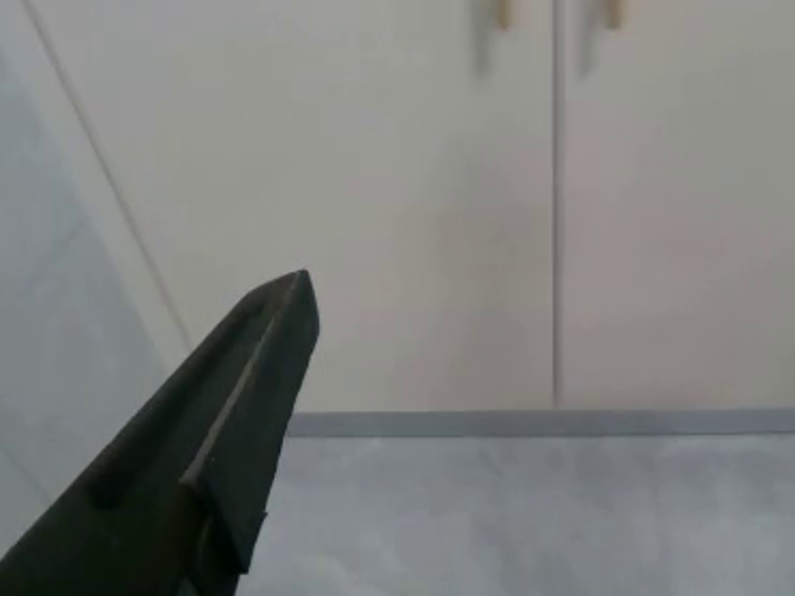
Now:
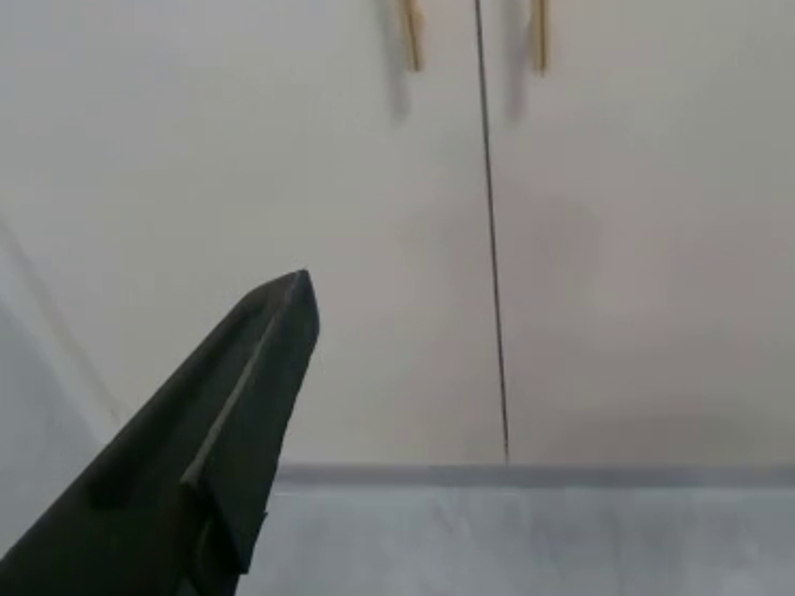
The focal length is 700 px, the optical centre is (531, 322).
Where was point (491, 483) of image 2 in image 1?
[534, 433]
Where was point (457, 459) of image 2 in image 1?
[509, 403]
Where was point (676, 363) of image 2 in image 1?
[716, 306]
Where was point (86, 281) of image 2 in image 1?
[183, 230]
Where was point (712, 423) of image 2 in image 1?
[746, 365]
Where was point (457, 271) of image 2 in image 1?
[523, 217]
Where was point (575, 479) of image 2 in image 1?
[612, 428]
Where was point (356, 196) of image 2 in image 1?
[438, 146]
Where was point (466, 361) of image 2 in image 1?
[524, 305]
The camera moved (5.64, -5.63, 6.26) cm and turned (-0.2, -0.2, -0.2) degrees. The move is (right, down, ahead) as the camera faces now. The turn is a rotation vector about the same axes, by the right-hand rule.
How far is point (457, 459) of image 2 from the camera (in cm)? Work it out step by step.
Match in image 1: (509, 403)
Lens distortion: small
Corrected for the turn = (509, 403) rotated by (0.2, 0.2, 0.2) degrees = (511, 400)
Shift in y = 400 − 459 = -59 px
Pixels from centre = 400 − 322 = 78 px
Depth = (focal length × move down − pixels from centre × move ahead) ÷ shift = (700 × (-5.63) − 78 × 6.26) ÷ (-59) = (-3941 − 488.28) ÷ (-59) = -4429.28 ÷ (-59) = 75.1 cm
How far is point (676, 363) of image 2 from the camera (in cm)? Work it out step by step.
Match in image 1: (716, 306)
Lens distortion: small
Corrected for the turn = (716, 306) rotated by (0.2, 0.2, 0.2) degrees = (719, 304)
Shift in y = 304 − 363 = -59 px
Pixels from centre = 304 − 322 = -18 px
Depth = (focal length × move down − pixels from centre × move ahead) ÷ shift = (700 × (-5.63) − (-18) × 6.26) ÷ (-59) = (-3941 − (-112.68)) ÷ (-59) = -3828.32 ÷ (-59) = 64.9 cm
